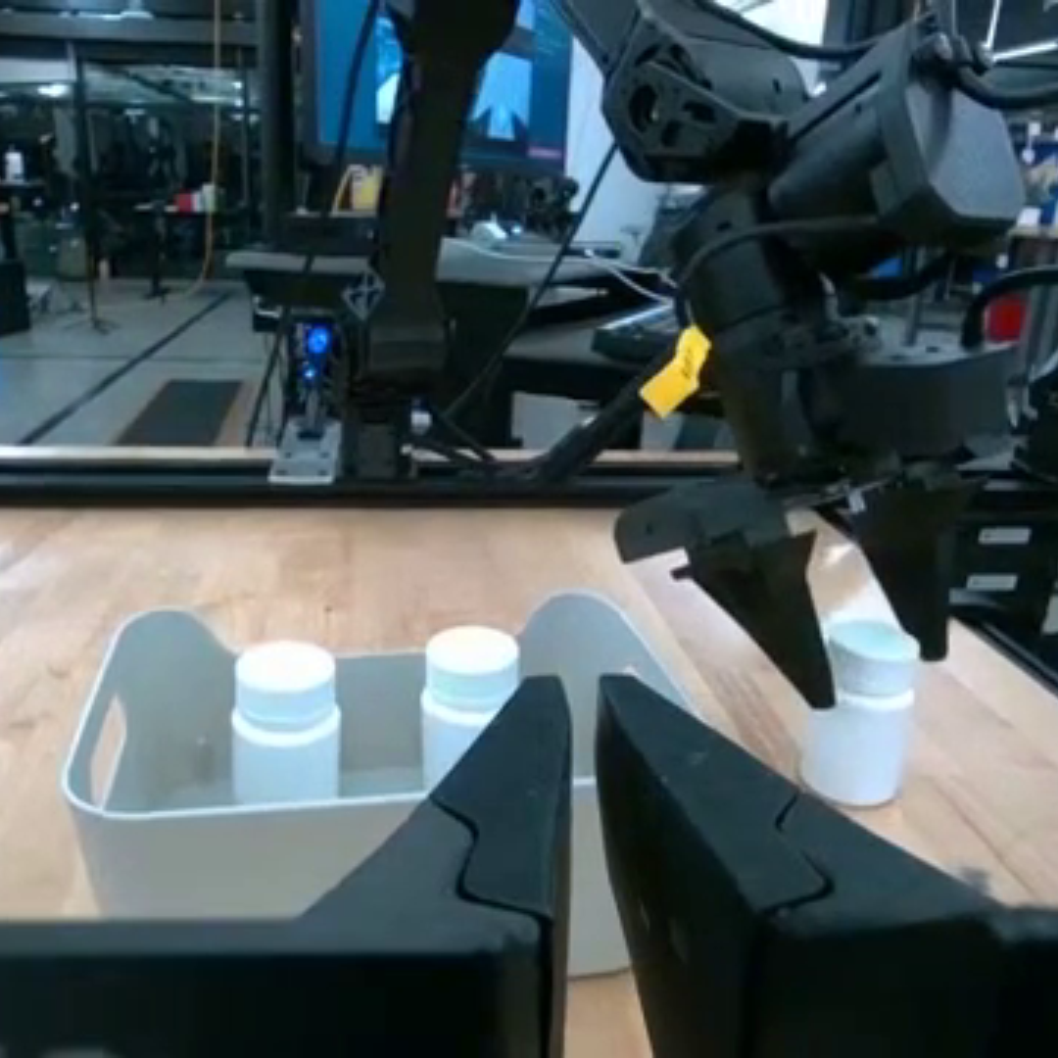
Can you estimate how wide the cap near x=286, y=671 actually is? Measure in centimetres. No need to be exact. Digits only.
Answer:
3
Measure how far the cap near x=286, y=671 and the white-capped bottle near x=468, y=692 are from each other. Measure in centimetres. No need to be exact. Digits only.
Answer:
7
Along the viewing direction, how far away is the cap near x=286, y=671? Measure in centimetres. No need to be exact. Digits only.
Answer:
34
